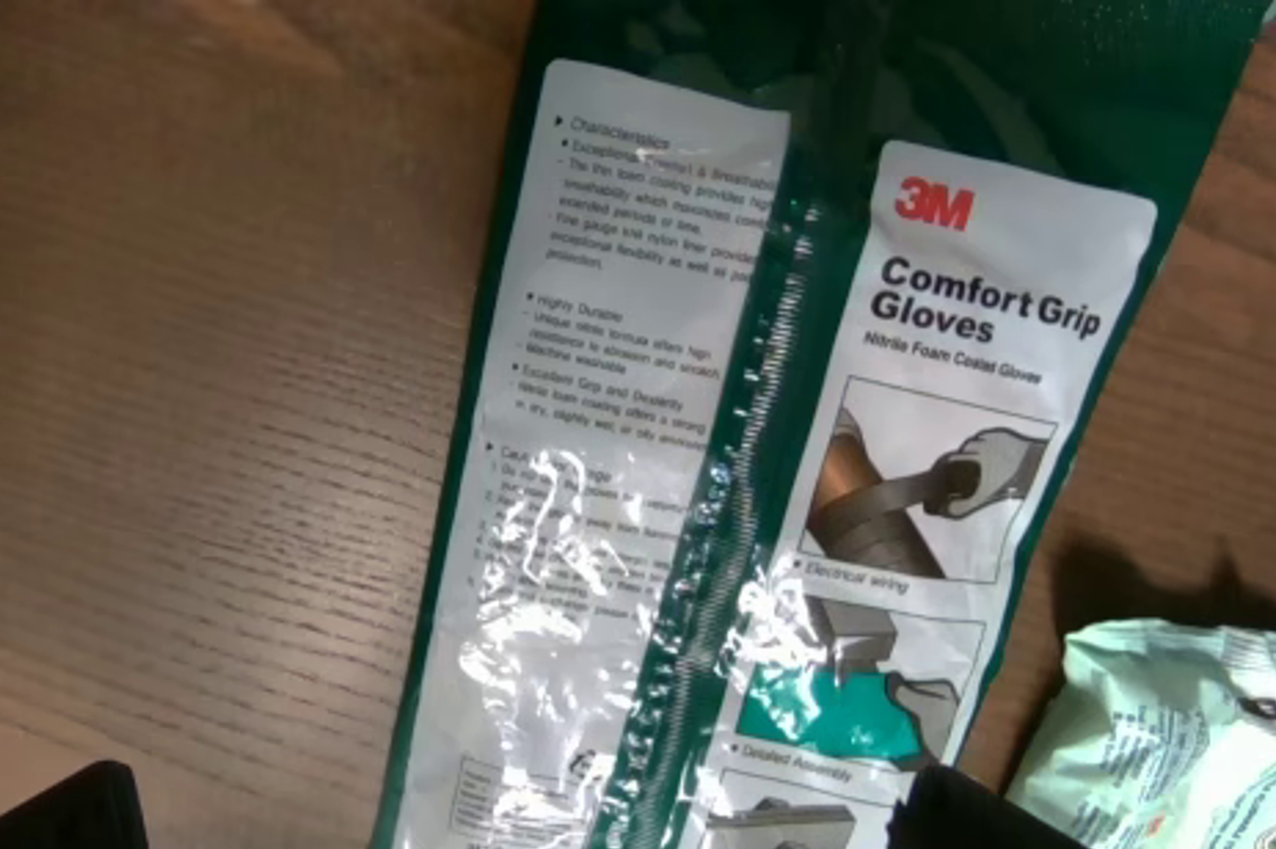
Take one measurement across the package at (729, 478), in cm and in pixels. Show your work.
Physical size ~ 13.0 cm
Opposite edges: (455, 425), (1031, 537)
Size in the image = sqrt((1031 - 455)**2 + (537 - 425)**2) = 587 px
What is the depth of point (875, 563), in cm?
19.4
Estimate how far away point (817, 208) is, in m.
0.178
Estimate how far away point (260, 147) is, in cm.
19.4
